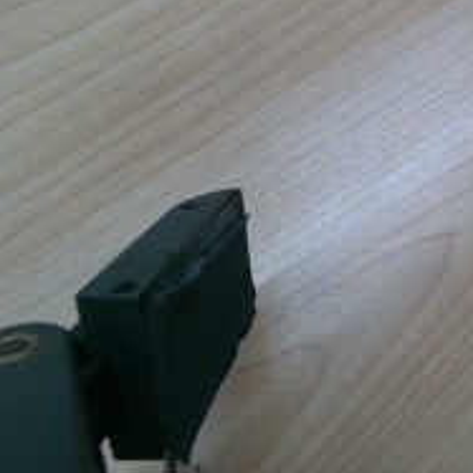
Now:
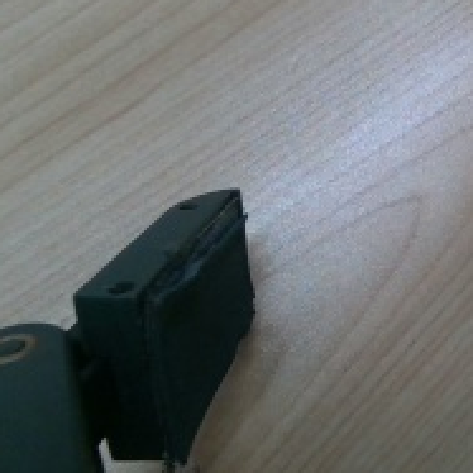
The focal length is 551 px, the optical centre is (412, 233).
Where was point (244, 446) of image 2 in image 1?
[290, 447]
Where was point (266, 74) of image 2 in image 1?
[320, 120]
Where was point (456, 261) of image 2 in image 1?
out of view
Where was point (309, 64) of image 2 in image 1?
[358, 113]
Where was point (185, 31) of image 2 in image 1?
[252, 80]
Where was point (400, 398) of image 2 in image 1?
[430, 412]
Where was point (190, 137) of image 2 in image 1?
[253, 173]
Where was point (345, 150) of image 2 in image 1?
[386, 189]
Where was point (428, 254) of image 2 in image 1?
[457, 284]
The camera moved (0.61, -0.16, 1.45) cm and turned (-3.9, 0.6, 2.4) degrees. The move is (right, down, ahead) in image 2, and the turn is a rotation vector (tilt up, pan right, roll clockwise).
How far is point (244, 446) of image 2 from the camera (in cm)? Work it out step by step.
Match in image 1: (290, 447)
Lens distortion: small
With the camera's turn undone = (290, 447) rotated by (3.9, -0.6, -2.4) degrees = (295, 410)
Parallax in x = 295 - 244 = 51 px
Pixels from centre = 295 - 412 = -117 px
Depth = (focal length * move right - pixels from centre * move ahead) / parallax = (551 * 0.61 - (-117) * 1.45) / 51 = (336.11 - (-169.65)) / 51 = 505.76 / 51 = 9.9 cm
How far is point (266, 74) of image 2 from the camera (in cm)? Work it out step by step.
Match in image 1: (320, 120)
Lens distortion: small
With the camera's turn undone = (320, 120) rotated by (3.9, -0.6, -2.4) degrees = (307, 84)
Parallax in x = 307 - 266 = 41 px
Pixels from centre = 307 - 412 = -105 px
Depth = (focal length * move right - pixels from centre * move ahead) / parallax = (551 * 0.61 - (-105) * 1.45) / 41 = (336.11 - (-152.25)) / 41 = 488.36 / 41 = 11.9 cm
